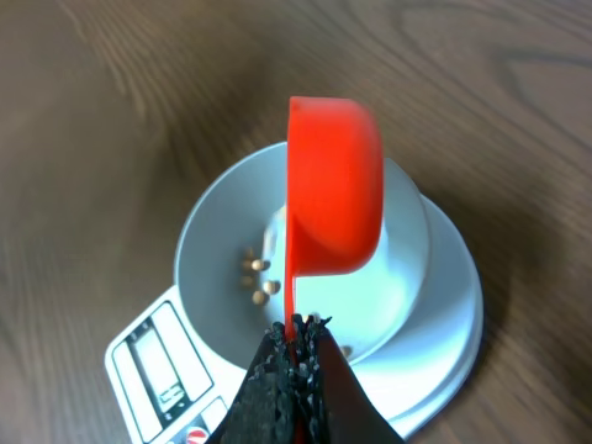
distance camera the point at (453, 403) Depth: 208 millimetres.
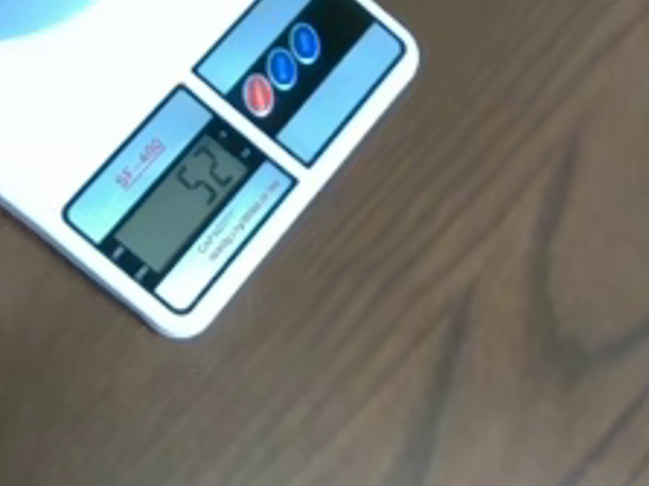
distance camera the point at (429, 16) Depth: 405 millimetres.
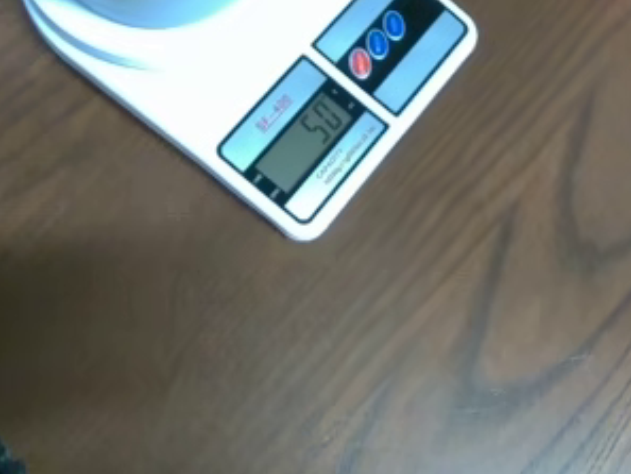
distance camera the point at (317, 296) Depth: 330 millimetres.
